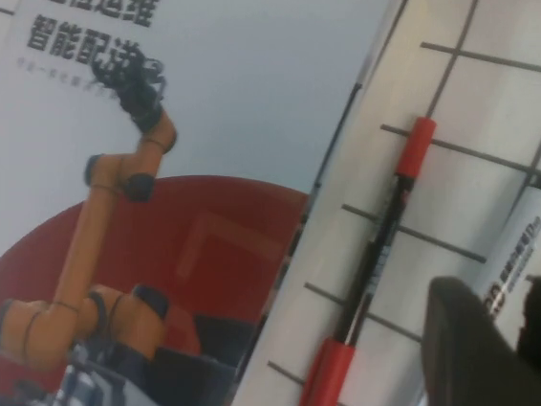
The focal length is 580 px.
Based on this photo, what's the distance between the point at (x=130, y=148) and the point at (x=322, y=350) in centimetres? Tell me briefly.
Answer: Estimated: 13.1 centimeters.
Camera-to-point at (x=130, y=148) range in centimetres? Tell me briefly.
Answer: 28.0 centimeters.
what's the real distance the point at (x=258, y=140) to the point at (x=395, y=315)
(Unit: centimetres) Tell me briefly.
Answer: It comes to 9.5 centimeters.
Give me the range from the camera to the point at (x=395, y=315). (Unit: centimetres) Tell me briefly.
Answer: Approximately 24.7 centimeters.
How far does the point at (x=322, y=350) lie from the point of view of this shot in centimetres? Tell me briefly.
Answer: It's about 25.5 centimeters away.
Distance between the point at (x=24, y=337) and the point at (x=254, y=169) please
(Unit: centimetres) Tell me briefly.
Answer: 14.4 centimeters
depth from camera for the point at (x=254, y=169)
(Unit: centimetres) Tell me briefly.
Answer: 24.7 centimeters from the camera.
